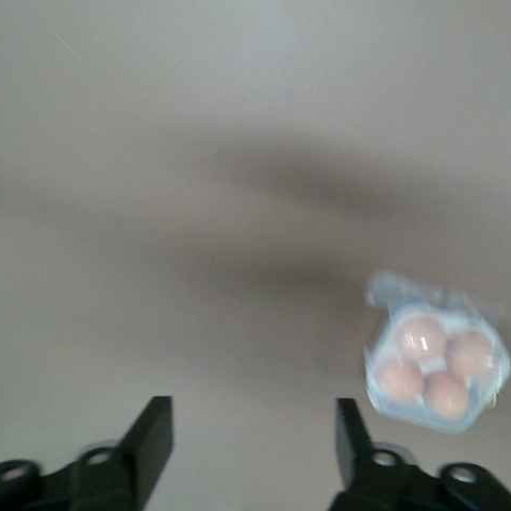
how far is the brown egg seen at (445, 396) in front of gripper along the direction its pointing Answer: 19.2 centimetres.
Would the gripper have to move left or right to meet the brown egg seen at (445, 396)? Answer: Right.
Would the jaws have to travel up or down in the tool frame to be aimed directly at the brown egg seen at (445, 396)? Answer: Down.
